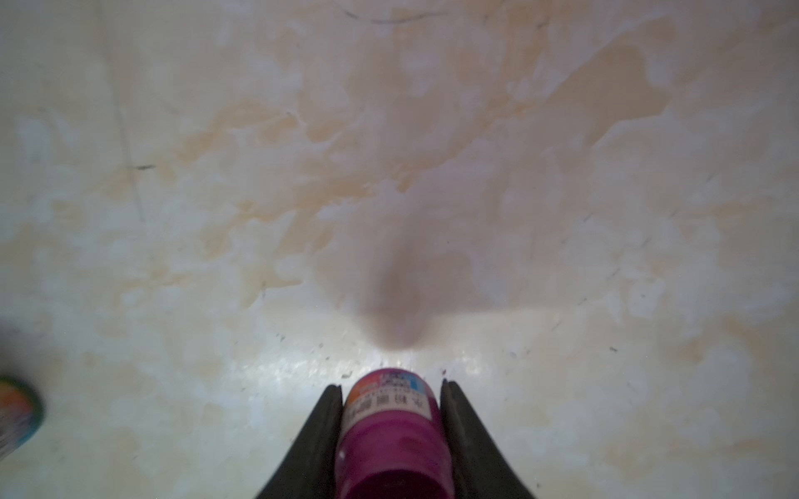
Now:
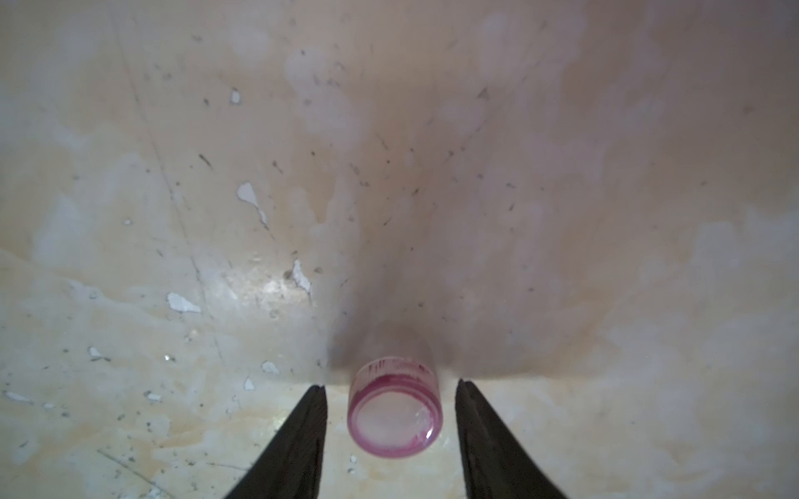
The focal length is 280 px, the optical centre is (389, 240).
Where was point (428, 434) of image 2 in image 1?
out of view
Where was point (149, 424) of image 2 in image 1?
out of view
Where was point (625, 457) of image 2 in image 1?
out of view
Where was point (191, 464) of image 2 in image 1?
out of view
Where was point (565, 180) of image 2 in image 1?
out of view
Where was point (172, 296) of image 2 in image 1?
out of view
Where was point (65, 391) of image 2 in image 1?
out of view
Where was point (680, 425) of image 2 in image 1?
out of view
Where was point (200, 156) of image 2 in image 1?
out of view
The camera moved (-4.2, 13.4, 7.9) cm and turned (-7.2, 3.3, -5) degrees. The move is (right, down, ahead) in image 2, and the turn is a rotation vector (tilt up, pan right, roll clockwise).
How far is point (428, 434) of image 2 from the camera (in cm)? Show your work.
Same point in image 1: out of view, so can't triangulate
Estimated depth: about 9.3 cm
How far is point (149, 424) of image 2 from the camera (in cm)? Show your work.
Same point in image 1: out of view, so can't triangulate
Estimated depth: about 10.6 cm
